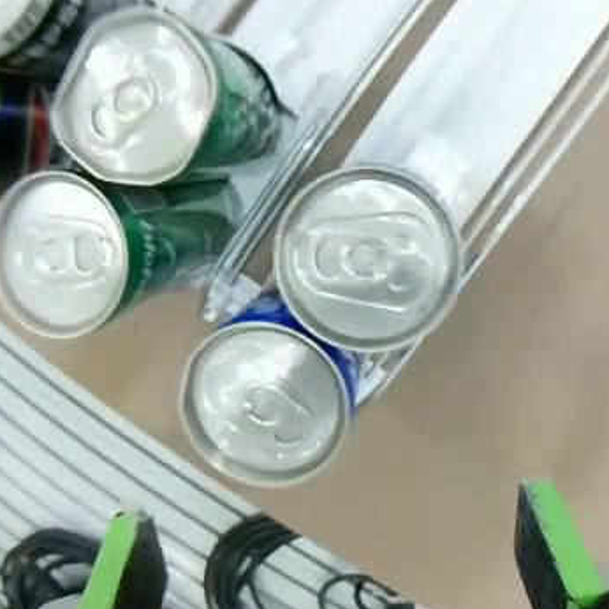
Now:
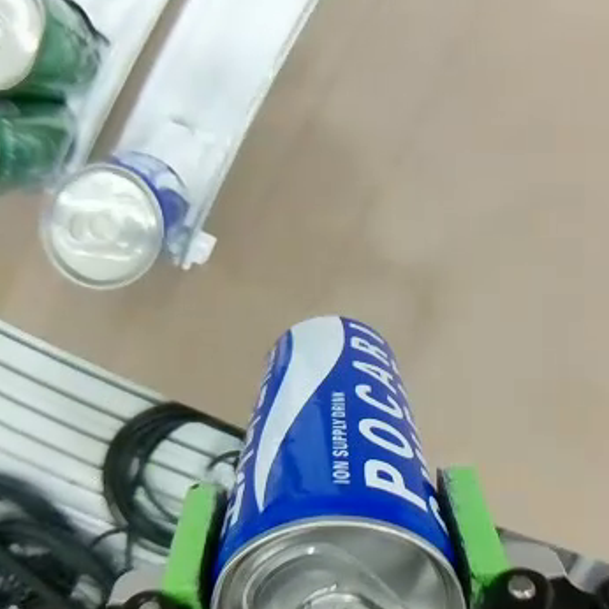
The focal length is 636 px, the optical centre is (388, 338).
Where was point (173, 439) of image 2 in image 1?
[295, 547]
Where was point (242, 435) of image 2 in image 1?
hidden
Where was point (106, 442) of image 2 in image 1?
[217, 534]
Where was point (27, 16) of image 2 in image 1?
[190, 85]
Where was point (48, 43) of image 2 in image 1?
[216, 125]
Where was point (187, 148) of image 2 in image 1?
hidden
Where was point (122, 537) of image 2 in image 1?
out of view
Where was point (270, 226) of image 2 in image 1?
[459, 371]
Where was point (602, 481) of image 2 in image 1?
out of view
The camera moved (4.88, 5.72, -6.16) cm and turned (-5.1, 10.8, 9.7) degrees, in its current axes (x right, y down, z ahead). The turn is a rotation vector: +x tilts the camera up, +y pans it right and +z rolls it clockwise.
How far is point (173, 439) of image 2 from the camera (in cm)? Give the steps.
In image 1: (295, 547)
Lens distortion: too large to triangulate
Estimated depth ≈ 56.5 cm
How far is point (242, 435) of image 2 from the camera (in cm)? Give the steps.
In image 1: hidden, so can't triangulate
Estimated depth ≈ 57.5 cm
